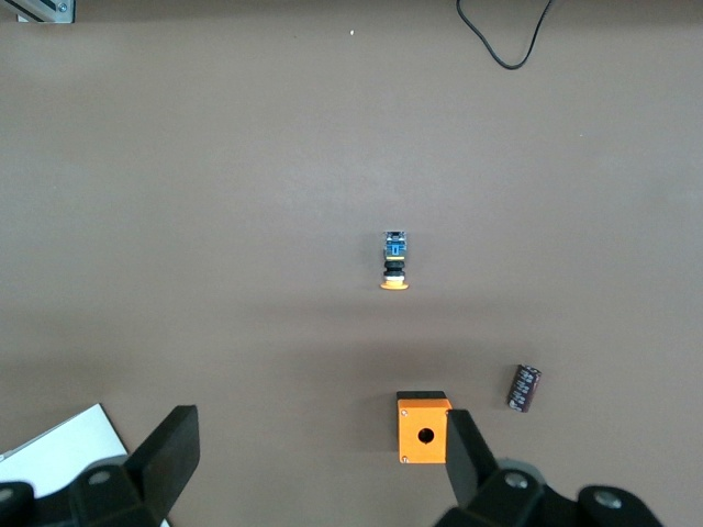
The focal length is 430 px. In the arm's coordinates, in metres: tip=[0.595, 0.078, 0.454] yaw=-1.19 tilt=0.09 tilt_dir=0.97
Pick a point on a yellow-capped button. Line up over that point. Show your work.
Yellow-capped button: pixel (395, 260)
Spot straight below the gripper: (359, 291)
Offset right in the picture ≈ 0.052 m
Offset up in the picture ≈ 0.046 m
Picture right, in the arm's axes = (cos(yaw), sin(yaw)) = (cos(-1.19), sin(-1.19)) = (0.372, -0.928)
Picture up, in the arm's axes = (-sin(yaw), cos(yaw)) = (0.928, 0.372)
Move = offset right × picture right + offset up × picture up = 0.052 × (0.372, -0.928) + 0.046 × (0.928, 0.372) = (0.062, -0.031) m
New position = tip + move = (0.595, 0.078) + (0.062, -0.031) = (0.657, 0.047) m
Length of the move = √(0.062² + (-0.031)²) = 0.069 m
Lined up before moving (within 0.02 m)? 0.069 ≥ 0.02, so no
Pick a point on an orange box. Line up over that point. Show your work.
Orange box: pixel (425, 427)
Spot straight below the gripper: (359, 291)
Offset right in the picture ≈ 0.090 m
Offset up in the picture ≈ -0.179 m
Picture right, in the arm's axes = (cos(yaw), sin(yaw)) = (cos(-1.19), sin(-1.19)) = (0.372, -0.928)
Picture up, in the arm's axes = (-sin(yaw), cos(yaw)) = (0.928, 0.372)
Move = offset right × picture right + offset up × picture up = 0.090 × (0.372, -0.928) + (-0.179) × (0.928, 0.372) = (-0.133, -0.150) m
New position = tip + move = (0.595, 0.078) + (-0.133, -0.150) = (0.462, -0.072) m
Length of the move = √((-0.133)² + (-0.150)²) = 0.200 m
Lined up before moving (within 0.02 m)? 0.200 ≥ 0.02, so no
